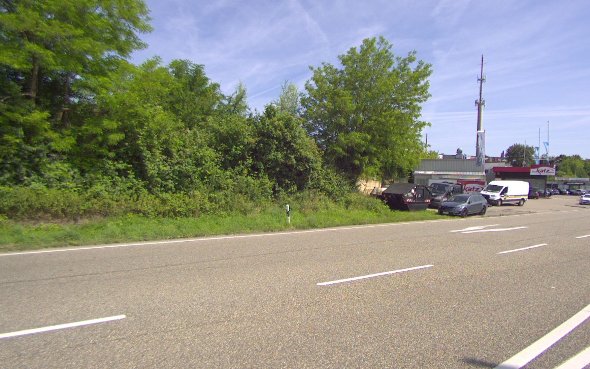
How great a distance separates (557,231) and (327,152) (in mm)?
13622

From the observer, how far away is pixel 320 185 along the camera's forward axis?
20234mm

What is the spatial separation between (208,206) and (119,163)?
4.04 meters

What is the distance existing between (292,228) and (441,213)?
1345cm

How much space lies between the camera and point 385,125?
2138 cm

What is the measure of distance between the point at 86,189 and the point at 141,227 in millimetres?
3352

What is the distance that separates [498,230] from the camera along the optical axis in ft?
43.6

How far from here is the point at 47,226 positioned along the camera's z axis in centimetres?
1124

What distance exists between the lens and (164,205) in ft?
45.7

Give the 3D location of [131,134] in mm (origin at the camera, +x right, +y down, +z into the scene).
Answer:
(-7168, -2089, 14625)

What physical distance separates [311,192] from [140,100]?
9800 mm

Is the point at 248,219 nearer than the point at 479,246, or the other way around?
the point at 479,246

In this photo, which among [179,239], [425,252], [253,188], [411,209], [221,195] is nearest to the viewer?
[425,252]

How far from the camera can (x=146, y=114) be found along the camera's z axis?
14687 millimetres

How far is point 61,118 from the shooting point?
14618mm

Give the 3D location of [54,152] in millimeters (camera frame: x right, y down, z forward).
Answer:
(-9855, -1248, 13625)

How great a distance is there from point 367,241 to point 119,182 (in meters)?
10.6

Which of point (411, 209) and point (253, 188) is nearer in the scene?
point (253, 188)

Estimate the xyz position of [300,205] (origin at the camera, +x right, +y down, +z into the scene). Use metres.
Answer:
(0.32, 1.10, 17.75)

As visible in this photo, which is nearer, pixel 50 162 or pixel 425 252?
pixel 425 252

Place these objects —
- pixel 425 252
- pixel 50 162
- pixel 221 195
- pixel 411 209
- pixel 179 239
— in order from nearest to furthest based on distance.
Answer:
pixel 425 252 < pixel 179 239 < pixel 50 162 < pixel 221 195 < pixel 411 209

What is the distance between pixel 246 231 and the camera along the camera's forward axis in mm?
12434

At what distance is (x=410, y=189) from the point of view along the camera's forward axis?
907 inches
